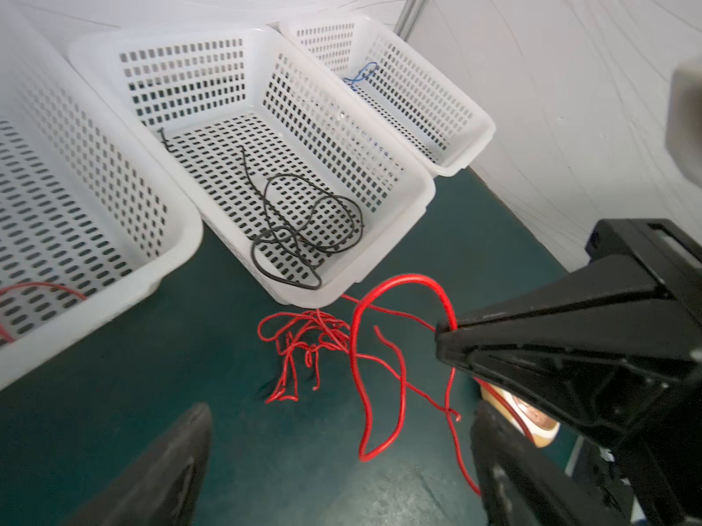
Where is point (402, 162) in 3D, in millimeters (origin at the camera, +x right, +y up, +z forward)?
(68, 125, 393)

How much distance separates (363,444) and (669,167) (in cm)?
62.0

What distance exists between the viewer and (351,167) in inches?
16.98

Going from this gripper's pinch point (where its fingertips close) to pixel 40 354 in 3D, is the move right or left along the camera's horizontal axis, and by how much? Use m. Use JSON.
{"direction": "left", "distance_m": 0.168}

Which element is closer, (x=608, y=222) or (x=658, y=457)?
(x=658, y=457)

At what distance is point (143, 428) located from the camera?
0.789 feet

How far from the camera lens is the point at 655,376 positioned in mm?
100

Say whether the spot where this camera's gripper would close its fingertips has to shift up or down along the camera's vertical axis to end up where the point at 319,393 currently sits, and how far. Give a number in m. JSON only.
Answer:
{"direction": "down", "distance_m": 0.078}

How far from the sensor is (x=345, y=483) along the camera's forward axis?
0.28 meters

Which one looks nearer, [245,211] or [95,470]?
[95,470]

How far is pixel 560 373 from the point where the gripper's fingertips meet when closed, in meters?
0.11

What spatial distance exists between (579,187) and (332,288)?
0.58 metres

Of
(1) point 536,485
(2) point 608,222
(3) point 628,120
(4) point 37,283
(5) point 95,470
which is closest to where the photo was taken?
(1) point 536,485

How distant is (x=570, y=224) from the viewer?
0.61m

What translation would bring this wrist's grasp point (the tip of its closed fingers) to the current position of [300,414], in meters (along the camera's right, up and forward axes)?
(-0.045, -0.091, 0.197)

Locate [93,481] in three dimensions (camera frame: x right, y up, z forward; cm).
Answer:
(-19.1, -15.1, 21.6)

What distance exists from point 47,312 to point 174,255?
0.14 meters

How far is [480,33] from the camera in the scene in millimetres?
595

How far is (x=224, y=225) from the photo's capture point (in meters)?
0.24

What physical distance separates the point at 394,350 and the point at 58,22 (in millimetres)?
534

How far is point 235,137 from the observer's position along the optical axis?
0.42 m

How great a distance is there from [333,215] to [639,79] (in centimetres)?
52.5

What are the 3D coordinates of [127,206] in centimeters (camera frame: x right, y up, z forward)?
(-21.2, 5.0, 26.9)

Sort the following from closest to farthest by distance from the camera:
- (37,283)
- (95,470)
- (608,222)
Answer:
(608,222) → (95,470) → (37,283)

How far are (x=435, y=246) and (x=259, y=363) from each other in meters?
0.32

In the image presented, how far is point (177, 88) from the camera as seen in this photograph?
364 mm

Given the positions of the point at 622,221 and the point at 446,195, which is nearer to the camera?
the point at 622,221
